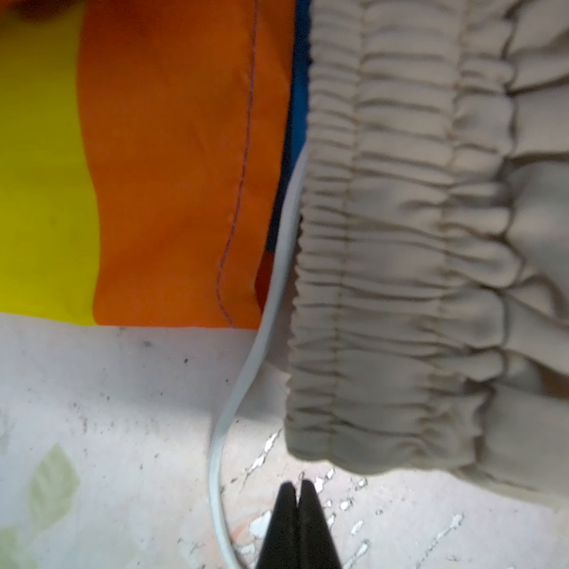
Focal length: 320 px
> Between the rainbow-striped shorts located at 171,172 and the image centre, which has the smaller pixel x-coordinate, the object or the centre?
the object
> If a marble started at the rainbow-striped shorts located at 171,172 and rolled straight toward the right edge of the photo, would it cross the photo's centre line?
yes
